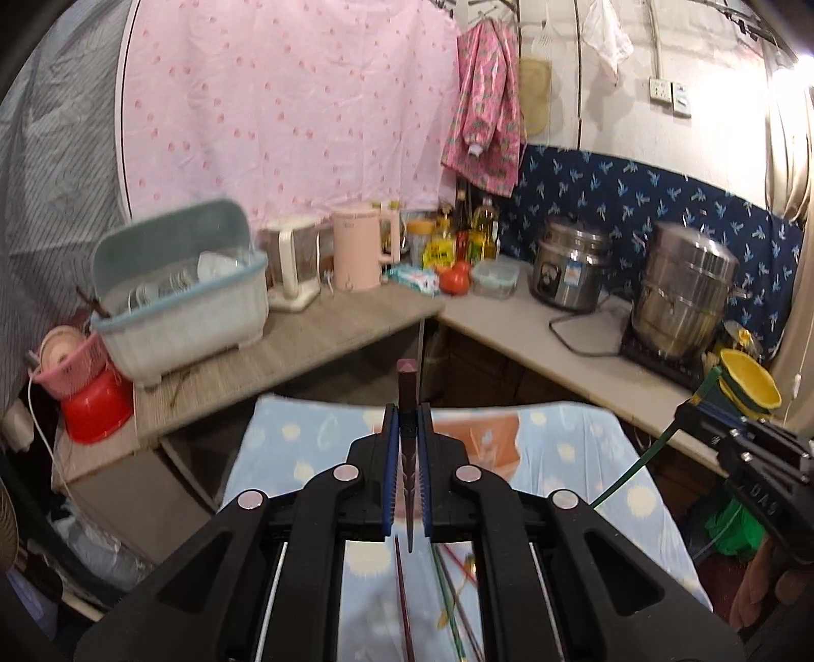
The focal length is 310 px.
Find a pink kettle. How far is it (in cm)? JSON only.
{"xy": [360, 258], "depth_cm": 85.8}
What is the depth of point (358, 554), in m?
0.338
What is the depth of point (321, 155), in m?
0.798
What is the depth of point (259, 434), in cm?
49.1
